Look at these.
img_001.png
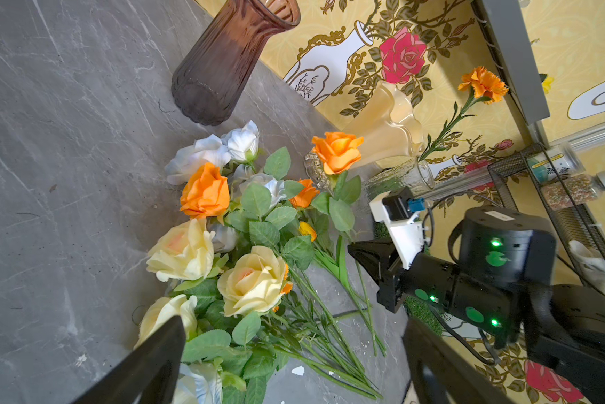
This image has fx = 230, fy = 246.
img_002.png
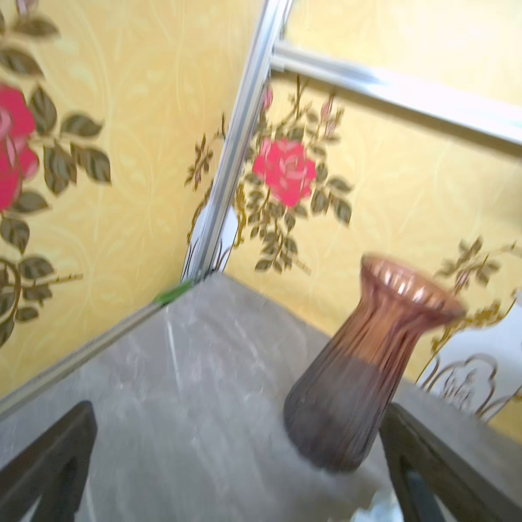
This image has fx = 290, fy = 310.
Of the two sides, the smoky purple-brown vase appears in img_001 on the left.
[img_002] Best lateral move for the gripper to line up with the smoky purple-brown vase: right.
